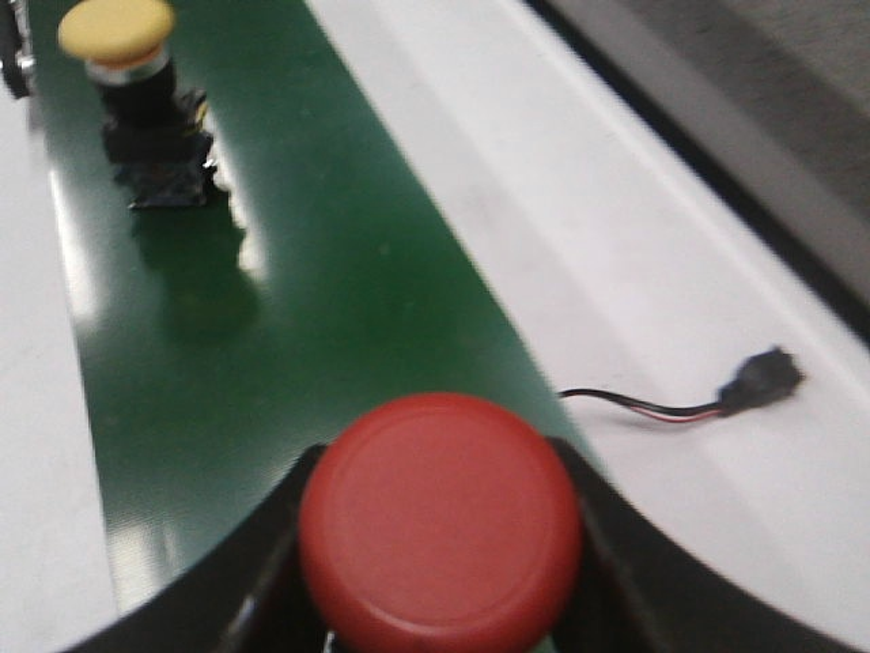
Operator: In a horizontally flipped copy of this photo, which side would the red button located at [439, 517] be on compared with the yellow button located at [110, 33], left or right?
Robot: left
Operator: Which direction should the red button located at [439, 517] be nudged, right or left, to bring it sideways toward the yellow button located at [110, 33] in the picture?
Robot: left
